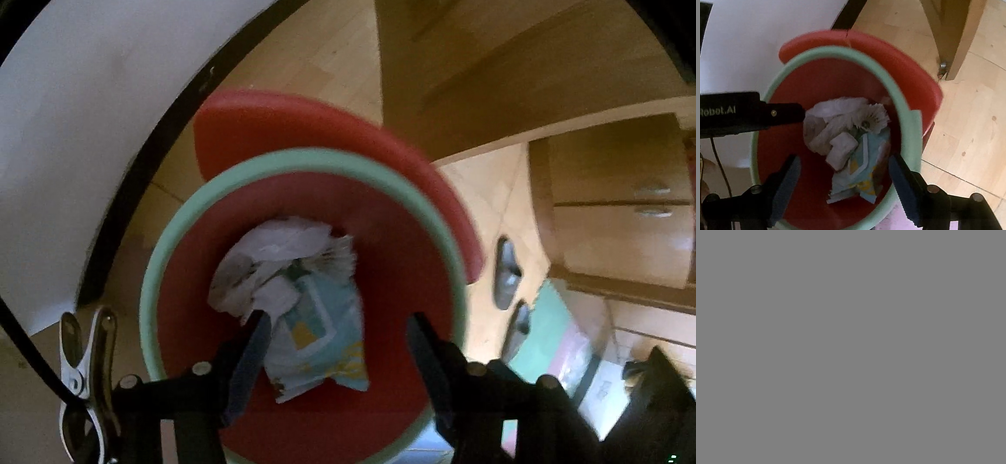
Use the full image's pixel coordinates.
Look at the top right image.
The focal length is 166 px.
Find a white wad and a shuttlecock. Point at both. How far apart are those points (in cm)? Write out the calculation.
White wad: at (843, 145), depth ~ 33.3 cm
Shuttlecock: at (871, 118), depth ~ 32.2 cm
Gap across the image ~ 7.8 cm
Depth gap = 33.3 - 32.2 = 1.1 cm
Total distance = sqrt(gap across the image**2 + depth gap**2) = sqrt(7.8**2 + 1.1**2) = 7.9 cm
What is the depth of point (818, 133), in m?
0.331
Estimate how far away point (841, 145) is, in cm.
33.3
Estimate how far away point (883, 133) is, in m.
0.304
